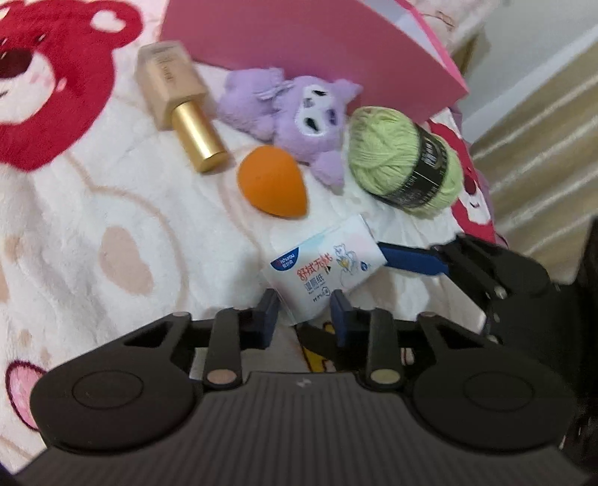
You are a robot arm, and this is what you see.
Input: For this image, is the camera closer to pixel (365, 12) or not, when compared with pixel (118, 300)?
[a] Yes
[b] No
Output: [b]
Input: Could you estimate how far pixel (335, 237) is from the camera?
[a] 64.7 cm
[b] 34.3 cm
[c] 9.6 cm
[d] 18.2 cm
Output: [d]
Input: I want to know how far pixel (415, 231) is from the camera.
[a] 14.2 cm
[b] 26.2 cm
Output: [b]
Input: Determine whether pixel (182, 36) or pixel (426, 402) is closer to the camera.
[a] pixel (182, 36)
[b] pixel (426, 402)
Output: [b]
